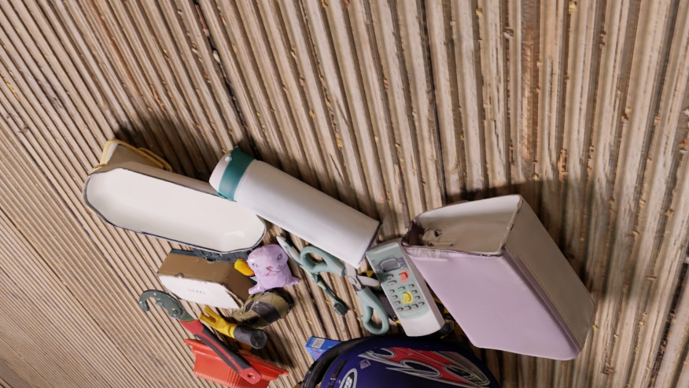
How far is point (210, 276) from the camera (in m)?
1.224
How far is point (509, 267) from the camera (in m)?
0.770
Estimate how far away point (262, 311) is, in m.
1.252
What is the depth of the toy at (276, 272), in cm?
111.7
